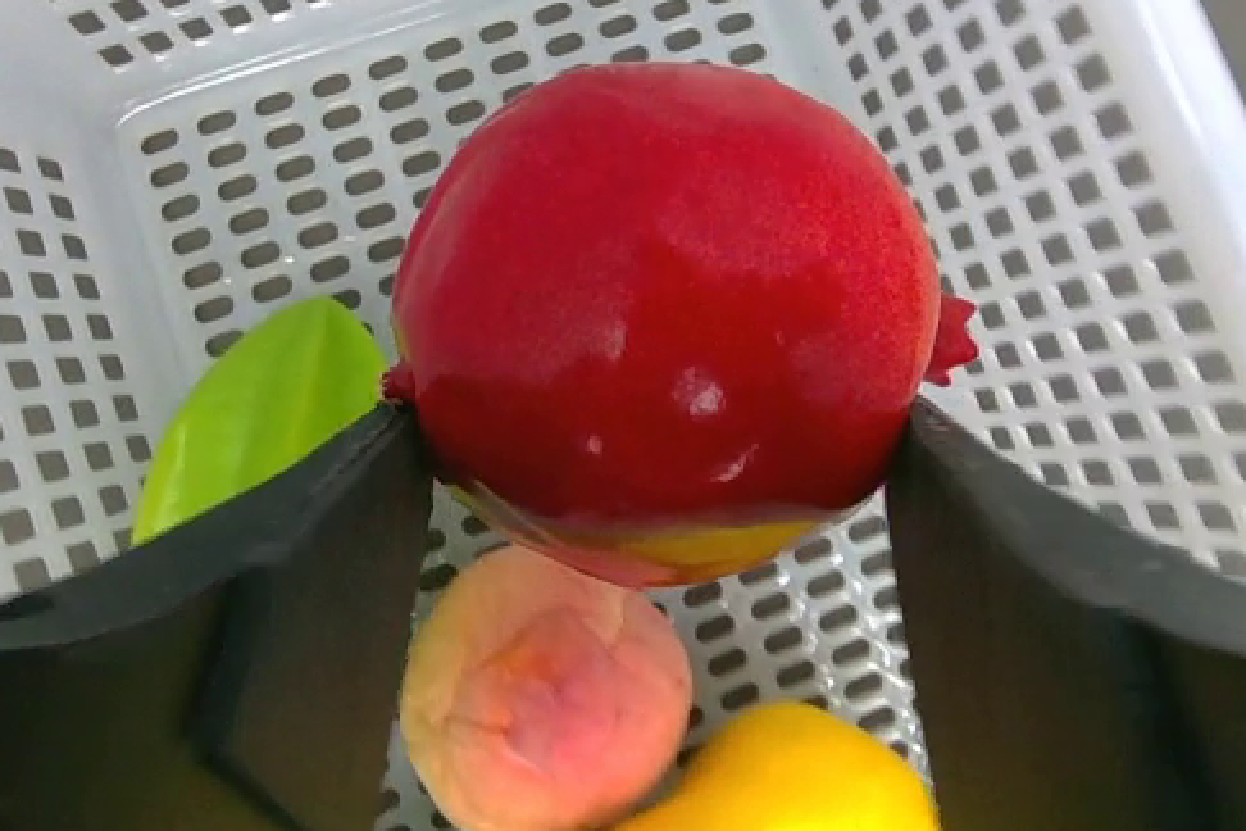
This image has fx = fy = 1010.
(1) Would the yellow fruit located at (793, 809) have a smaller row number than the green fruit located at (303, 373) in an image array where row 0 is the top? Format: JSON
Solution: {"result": "no"}
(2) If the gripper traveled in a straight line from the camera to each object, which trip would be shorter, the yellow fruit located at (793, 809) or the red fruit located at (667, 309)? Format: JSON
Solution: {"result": "the red fruit"}
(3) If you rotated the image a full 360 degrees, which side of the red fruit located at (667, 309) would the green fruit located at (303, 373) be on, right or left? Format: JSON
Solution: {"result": "left"}
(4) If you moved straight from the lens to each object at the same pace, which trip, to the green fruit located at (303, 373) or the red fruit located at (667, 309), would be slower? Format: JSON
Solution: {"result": "the green fruit"}
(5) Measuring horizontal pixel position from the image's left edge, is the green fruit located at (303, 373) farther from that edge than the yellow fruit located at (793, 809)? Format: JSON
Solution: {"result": "no"}
